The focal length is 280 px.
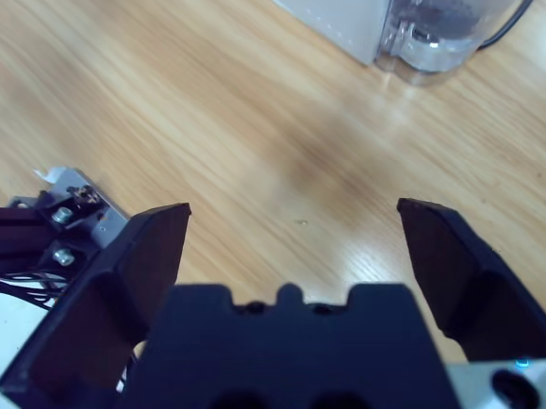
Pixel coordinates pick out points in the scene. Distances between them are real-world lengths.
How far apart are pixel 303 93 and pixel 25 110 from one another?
334 millimetres

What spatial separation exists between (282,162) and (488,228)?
0.656 ft

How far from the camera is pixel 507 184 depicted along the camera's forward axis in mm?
239

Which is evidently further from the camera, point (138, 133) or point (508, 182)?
point (138, 133)

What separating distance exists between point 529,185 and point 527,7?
0.535 ft

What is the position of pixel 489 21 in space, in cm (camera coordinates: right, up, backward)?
(14.0, 11.9, -17.5)

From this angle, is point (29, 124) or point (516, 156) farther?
point (29, 124)

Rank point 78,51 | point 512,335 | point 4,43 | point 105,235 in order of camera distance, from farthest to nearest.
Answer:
1. point 4,43
2. point 78,51
3. point 105,235
4. point 512,335

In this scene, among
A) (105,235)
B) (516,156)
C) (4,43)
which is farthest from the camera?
(4,43)

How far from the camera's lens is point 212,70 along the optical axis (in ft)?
1.00

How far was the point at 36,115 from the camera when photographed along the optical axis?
348mm

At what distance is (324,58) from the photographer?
0.28 m

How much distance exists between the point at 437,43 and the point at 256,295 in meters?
0.26

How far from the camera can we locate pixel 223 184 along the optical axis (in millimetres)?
295

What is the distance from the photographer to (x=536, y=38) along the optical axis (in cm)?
24.0

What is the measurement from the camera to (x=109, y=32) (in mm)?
333

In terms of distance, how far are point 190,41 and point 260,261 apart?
24.4 centimetres

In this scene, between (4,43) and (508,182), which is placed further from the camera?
(4,43)

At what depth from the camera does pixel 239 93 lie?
297 mm

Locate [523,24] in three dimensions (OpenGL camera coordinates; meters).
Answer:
(0.229, 0.165, -0.242)

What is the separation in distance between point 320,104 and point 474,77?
142mm

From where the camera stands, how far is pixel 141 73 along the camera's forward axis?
321mm

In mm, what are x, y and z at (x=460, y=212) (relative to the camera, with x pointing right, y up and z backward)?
(171, -7, -245)
